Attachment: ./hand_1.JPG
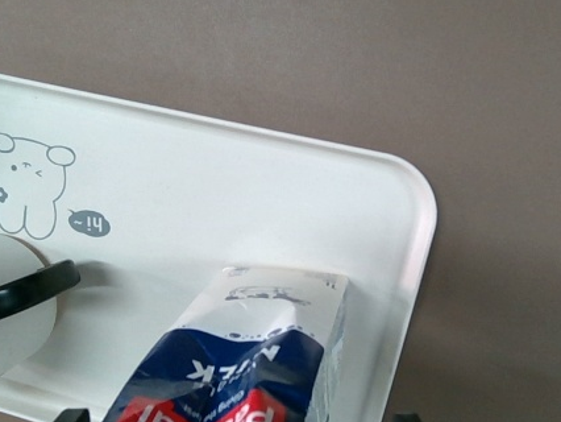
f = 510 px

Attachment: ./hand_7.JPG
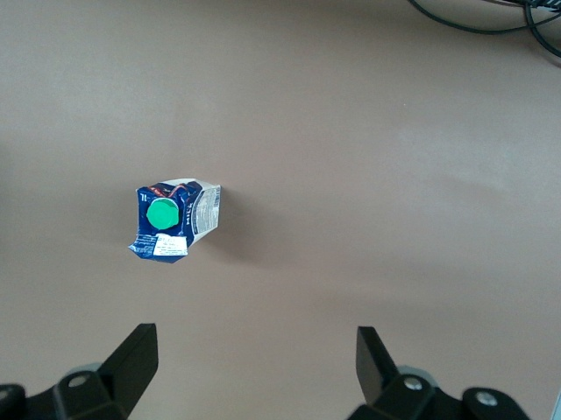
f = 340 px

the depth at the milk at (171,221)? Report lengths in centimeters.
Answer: 36.0 cm
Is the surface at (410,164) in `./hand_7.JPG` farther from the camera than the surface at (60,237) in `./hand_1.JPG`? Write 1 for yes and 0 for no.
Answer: 1
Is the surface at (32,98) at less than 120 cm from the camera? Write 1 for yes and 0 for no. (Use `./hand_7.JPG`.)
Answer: 1
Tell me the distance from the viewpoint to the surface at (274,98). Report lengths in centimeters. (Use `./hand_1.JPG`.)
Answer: 29.1 cm
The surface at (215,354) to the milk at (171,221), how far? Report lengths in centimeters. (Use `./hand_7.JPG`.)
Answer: 32.8 cm
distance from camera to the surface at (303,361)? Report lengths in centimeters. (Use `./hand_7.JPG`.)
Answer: 59.1 cm
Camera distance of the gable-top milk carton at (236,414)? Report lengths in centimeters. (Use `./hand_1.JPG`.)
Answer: 14.1 cm
